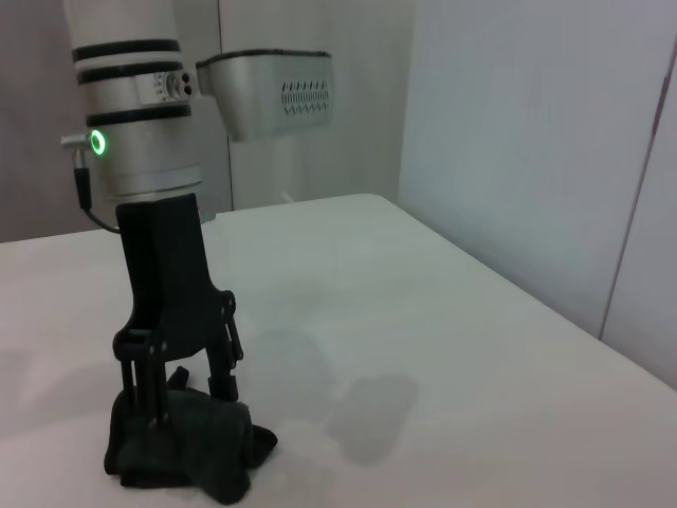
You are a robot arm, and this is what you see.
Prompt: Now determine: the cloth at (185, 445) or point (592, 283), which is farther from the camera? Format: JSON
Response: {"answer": "point (592, 283)"}

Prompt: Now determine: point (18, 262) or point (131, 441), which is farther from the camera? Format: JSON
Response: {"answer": "point (18, 262)"}

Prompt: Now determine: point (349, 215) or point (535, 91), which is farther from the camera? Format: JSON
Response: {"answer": "point (349, 215)"}

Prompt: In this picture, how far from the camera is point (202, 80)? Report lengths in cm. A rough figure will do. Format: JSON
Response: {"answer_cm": 33}

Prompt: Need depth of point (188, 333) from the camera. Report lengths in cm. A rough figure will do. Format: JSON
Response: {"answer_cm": 37}

